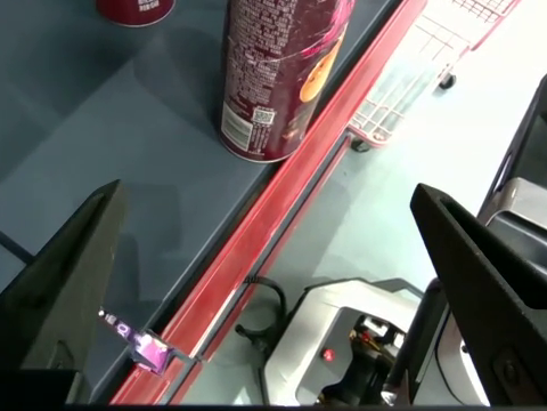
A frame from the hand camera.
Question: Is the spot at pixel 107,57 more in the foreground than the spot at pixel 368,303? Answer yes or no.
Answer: Yes

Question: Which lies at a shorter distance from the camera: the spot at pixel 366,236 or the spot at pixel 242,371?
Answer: That would be the spot at pixel 242,371.

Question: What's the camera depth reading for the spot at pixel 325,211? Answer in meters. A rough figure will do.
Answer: That's 1.26 m.

